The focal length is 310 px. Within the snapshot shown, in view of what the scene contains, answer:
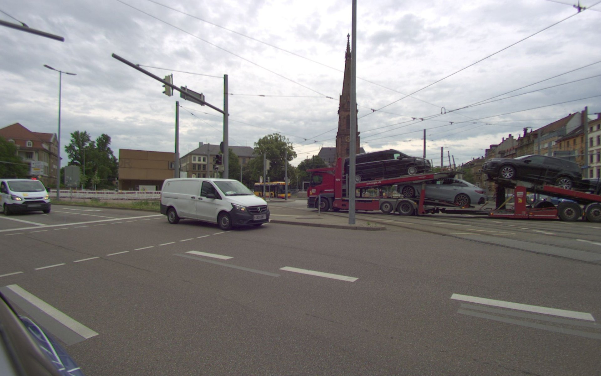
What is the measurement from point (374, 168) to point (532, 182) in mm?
8103

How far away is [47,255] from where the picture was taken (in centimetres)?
714

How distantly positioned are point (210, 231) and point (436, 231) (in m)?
7.88

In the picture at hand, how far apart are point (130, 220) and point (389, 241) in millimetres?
11909

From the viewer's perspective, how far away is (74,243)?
8.63m

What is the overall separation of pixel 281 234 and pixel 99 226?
24.9ft

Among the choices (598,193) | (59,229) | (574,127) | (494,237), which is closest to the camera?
(494,237)

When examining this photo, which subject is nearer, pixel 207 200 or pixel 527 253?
pixel 527 253

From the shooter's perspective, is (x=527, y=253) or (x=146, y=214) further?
(x=146, y=214)

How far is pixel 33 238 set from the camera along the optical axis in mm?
9560

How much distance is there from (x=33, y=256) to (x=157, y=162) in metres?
49.1

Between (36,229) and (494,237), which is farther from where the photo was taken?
(36,229)

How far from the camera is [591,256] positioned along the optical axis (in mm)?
6539

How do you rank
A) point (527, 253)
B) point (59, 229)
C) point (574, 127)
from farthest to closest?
point (574, 127) → point (59, 229) → point (527, 253)

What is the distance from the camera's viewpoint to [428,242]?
840 centimetres

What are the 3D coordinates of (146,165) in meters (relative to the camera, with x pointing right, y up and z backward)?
(-24.76, 3.36, -51.69)

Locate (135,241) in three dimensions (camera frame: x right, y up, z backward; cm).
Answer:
(-462, -152, -899)

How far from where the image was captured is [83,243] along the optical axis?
28.5 feet

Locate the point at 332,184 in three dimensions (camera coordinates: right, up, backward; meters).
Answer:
(2.45, 0.19, -20.88)

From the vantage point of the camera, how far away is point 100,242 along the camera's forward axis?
8.88 metres

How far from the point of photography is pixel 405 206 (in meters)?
18.2

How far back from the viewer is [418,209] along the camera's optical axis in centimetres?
1787

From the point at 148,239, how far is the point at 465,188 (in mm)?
15602
